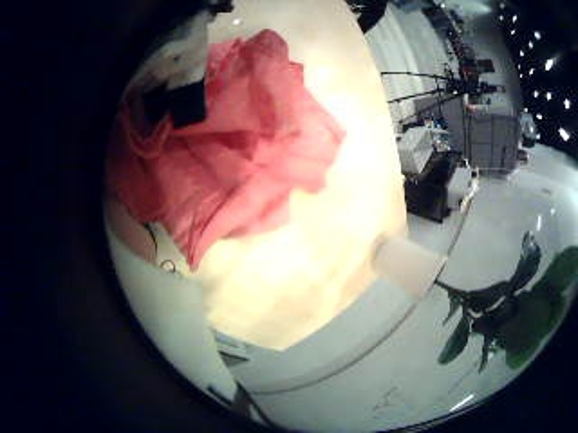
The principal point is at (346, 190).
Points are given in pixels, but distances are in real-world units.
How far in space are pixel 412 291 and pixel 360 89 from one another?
0.556 m

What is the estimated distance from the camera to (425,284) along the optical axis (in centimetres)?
29.3

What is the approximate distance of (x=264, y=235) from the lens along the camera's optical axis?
0.720 feet

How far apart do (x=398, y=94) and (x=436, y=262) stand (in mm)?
1769

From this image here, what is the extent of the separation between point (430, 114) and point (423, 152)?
66.6 centimetres

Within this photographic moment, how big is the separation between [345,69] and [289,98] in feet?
0.574

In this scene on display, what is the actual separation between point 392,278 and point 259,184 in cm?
44.2

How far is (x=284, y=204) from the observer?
0.224 m

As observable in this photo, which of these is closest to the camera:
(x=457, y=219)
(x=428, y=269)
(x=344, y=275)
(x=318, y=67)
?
(x=318, y=67)

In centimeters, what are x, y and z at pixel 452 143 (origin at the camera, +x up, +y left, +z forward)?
(64.1, -142.8, 148.1)

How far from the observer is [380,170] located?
365 millimetres

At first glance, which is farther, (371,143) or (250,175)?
(371,143)

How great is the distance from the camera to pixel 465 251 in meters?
0.782

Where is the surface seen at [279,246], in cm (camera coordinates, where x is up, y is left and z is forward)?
(-11.1, 13.5, 24.1)

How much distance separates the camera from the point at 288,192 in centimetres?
22.0

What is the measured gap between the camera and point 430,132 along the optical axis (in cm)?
120.3

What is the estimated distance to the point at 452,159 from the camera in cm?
122.0

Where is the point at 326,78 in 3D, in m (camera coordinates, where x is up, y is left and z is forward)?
(0.226, 0.042, 0.221)

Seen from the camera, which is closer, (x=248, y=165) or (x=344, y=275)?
(x=248, y=165)

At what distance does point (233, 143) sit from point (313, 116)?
133 mm

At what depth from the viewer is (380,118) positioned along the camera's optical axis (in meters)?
0.326

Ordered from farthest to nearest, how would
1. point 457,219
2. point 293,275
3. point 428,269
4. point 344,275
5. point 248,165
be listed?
point 457,219, point 344,275, point 428,269, point 293,275, point 248,165
